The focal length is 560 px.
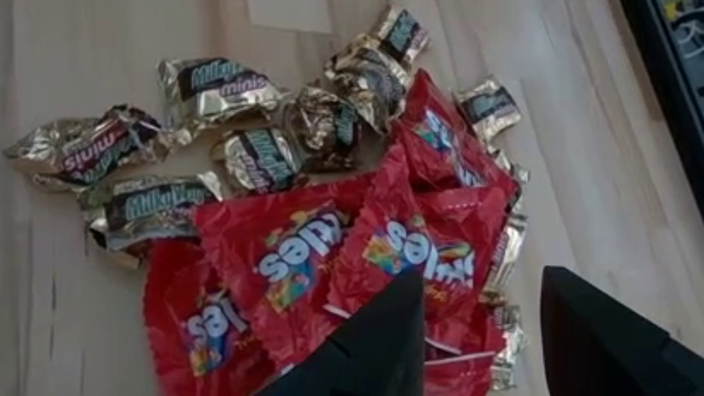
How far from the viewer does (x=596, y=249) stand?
1.012ft

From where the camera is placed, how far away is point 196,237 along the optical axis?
20.7cm

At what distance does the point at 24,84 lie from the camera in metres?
0.222

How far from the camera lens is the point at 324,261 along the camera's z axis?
192 millimetres

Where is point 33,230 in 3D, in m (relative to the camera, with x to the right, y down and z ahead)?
(-0.109, 0.011, 0.206)

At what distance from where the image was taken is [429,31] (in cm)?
31.5

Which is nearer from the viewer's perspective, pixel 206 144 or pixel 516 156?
pixel 206 144

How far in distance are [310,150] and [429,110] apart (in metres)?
0.053

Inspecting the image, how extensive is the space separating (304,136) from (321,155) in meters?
0.011

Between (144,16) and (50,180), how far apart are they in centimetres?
8.5

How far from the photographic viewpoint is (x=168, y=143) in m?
0.227

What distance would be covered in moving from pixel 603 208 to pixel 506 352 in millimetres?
136

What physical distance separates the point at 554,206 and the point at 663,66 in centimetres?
16.5

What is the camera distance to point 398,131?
226 mm

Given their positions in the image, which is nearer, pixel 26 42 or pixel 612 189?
pixel 26 42

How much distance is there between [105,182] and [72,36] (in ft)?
0.221

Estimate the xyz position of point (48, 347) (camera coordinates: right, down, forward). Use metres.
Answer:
(-0.099, 0.049, 0.196)

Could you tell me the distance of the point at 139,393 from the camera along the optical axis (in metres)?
0.200

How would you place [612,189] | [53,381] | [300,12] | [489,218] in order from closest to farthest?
[53,381]
[489,218]
[300,12]
[612,189]

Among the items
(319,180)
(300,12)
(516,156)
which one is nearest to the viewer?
(319,180)

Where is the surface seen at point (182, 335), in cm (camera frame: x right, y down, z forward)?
(-5.7, 4.7, 19.9)

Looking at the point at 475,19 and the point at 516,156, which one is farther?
the point at 475,19

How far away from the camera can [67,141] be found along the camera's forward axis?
0.210m
